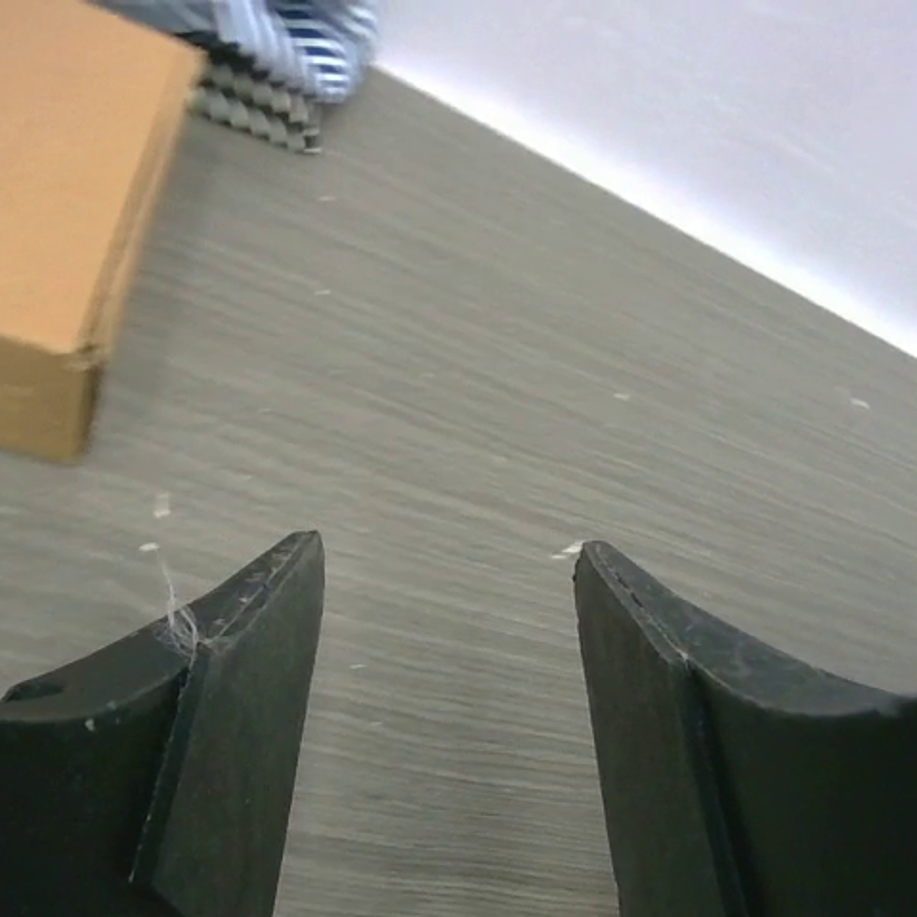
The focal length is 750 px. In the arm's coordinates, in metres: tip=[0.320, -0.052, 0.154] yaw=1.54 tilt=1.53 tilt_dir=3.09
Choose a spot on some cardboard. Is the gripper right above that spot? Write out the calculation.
Cardboard: pixel (14, 128)
Spot straight below the gripper: (246, 732)
Offset right in the picture ≈ -0.129 m
Offset up in the picture ≈ 0.165 m
Picture right, in the arm's axes = (cos(yaw), sin(yaw)) = (cos(1.54), sin(1.54)) = (0.031, 1.000)
Picture up, in the arm's axes = (-sin(yaw), cos(yaw)) = (-1.000, 0.031)
Move = offset right × picture right + offset up × picture up = -0.129 × (0.031, 1.000) + 0.165 × (-1.000, 0.031) = (-0.169, -0.124) m
New position = tip + move = (0.320, -0.052) + (-0.169, -0.124) = (0.151, -0.176) m
Distance to move = √((-0.169)² + (-0.124)²) = 0.210 m
Lined up (within 0.02 m)? 0.210 ≥ 0.02, so no
